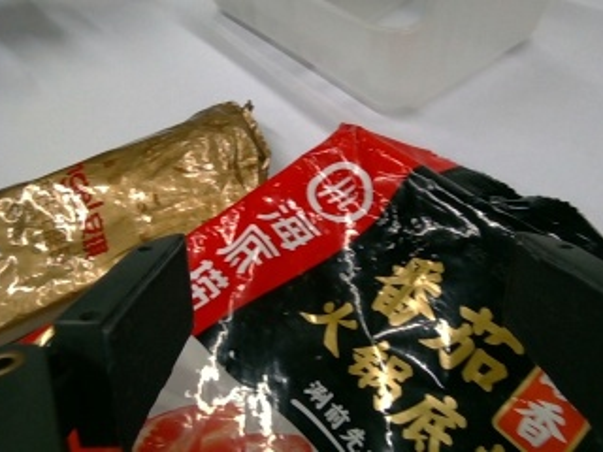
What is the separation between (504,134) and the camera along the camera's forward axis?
0.683 feet

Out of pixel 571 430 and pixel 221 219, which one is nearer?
pixel 571 430

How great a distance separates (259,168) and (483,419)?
0.125 meters

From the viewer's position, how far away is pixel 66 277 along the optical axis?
15.9 cm

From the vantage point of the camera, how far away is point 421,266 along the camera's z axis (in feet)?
0.445

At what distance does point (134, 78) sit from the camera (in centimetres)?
28.6

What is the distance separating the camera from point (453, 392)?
4.51 inches

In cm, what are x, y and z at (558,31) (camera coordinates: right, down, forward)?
(16.7, -12.6, 25.9)

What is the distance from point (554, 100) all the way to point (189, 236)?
205 mm

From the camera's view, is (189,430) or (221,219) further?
(221,219)

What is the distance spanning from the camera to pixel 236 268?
140 mm

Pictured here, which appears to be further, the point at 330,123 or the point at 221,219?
the point at 330,123

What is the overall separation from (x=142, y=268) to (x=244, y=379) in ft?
0.188

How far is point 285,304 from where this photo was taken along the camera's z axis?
0.134m

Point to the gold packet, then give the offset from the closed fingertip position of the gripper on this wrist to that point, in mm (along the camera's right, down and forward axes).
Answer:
[36,234], offset (-120, -3, 57)

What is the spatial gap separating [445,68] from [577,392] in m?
0.185

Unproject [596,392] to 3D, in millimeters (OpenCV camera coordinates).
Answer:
(49, 28, 67)

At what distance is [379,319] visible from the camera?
0.431 ft
